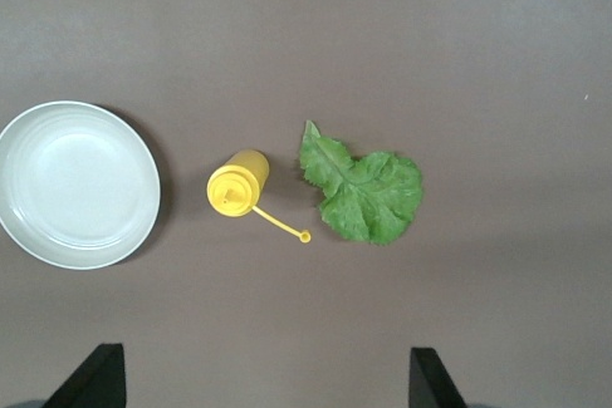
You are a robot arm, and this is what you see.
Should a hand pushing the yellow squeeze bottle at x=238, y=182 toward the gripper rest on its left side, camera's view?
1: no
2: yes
2
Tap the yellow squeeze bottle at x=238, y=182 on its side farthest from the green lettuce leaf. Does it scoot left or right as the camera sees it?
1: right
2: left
1
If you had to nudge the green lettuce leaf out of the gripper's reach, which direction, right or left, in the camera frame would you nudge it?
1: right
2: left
1
